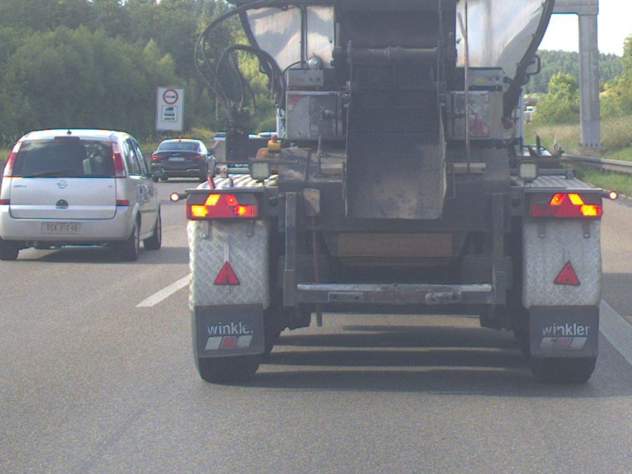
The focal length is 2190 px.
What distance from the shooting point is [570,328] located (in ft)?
41.1

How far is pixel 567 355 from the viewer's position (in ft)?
41.1

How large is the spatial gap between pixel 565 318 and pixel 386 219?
46.1 inches

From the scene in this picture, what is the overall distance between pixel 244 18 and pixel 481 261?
2.01 meters

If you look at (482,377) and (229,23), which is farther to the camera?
(482,377)

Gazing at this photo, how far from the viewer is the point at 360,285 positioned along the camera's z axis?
14389mm

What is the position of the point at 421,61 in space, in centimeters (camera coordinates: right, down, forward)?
(62, -103, 1294)

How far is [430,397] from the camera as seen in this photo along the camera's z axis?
12539mm

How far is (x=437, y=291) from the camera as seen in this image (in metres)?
13.0

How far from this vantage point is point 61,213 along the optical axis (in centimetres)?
2533

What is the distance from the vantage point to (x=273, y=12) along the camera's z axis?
1316 cm

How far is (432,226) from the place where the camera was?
12.6m

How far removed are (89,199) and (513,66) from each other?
499 inches

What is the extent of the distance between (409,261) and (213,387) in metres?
1.46

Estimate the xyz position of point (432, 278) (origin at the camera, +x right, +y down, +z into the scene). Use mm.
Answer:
(764, 271, 14342)

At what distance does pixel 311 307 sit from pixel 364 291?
1.27ft

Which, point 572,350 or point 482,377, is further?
point 482,377

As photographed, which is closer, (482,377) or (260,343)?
(260,343)

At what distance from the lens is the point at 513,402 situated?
12465mm

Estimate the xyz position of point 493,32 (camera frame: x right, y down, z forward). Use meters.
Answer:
(1.07, -1.23, 13.20)

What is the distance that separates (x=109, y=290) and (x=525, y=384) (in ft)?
28.8
